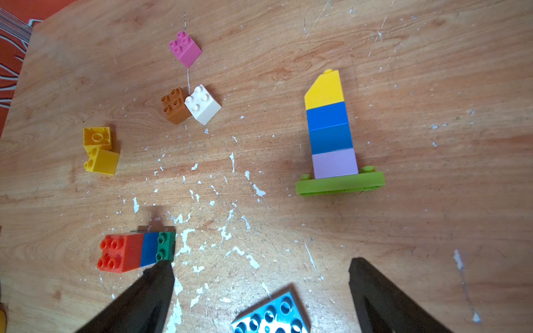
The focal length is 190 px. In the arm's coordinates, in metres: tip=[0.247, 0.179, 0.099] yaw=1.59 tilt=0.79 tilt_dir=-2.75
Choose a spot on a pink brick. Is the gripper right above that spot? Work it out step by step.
Pink brick: pixel (336, 163)
Going straight down, the gripper lands at: (294, 244)
Error right in the picture ≈ 0.041 m
Error up in the picture ≈ 0.062 m
Picture right, in the arm's axes = (cos(yaw), sin(yaw)) = (cos(1.59), sin(1.59)) = (-0.019, 1.000)
Picture up, in the arm's axes = (-sin(yaw), cos(yaw)) = (-1.000, -0.019)
Move = error right × picture right + error up × picture up = 0.041 × (-0.019, 1.000) + 0.062 × (-1.000, -0.019) = (-0.063, 0.040) m
Target = tip + move = (0.247, 0.179) + (-0.063, 0.040) = (0.184, 0.219) m
Length of the move = √((-0.063)² + 0.040²) = 0.075 m
Lined up (within 0.02 m)? 0.075 ≥ 0.02, so no
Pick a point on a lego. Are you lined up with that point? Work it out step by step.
Lego: pixel (202, 105)
Going straight down, the gripper lands at: (294, 244)
Error right in the picture ≈ -0.101 m
Error up in the picture ≈ 0.143 m
Picture right, in the arm's axes = (cos(yaw), sin(yaw)) = (cos(1.59), sin(1.59)) = (-0.019, 1.000)
Picture up, in the arm's axes = (-sin(yaw), cos(yaw)) = (-1.000, -0.019)
Move = error right × picture right + error up × picture up = -0.101 × (-0.019, 1.000) + 0.143 × (-1.000, -0.019) = (-0.141, -0.104) m
Target = tip + move = (0.247, 0.179) + (-0.141, -0.104) = (0.106, 0.075) m
Length of the move = √((-0.141)² + (-0.104)²) = 0.175 m
Lined up (within 0.02 m)? 0.175 ≥ 0.02, so no
